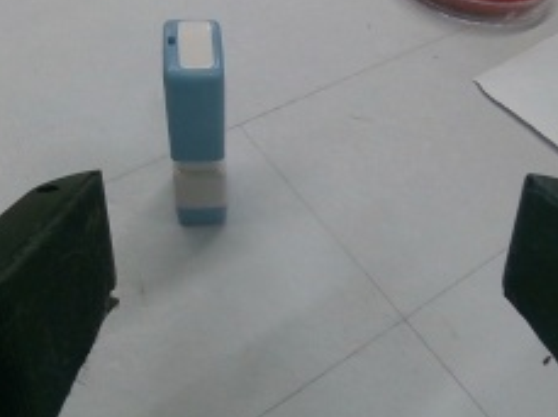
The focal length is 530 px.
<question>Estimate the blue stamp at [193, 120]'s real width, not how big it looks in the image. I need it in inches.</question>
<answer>It measures about 0.5in.</answer>
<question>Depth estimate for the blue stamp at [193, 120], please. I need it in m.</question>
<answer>0.130m from the camera.</answer>
